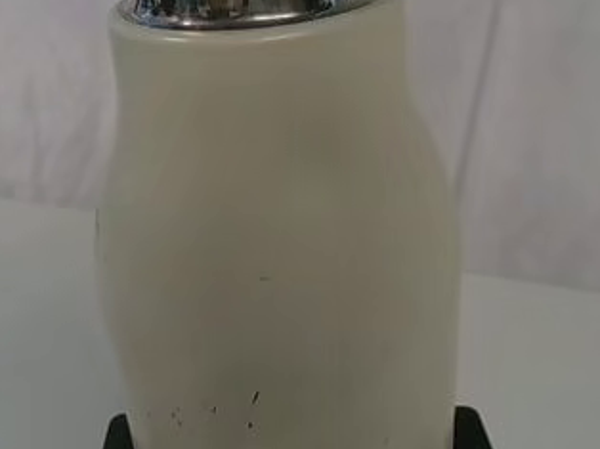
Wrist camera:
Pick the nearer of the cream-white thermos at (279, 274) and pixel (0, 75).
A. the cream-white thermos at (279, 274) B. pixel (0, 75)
A
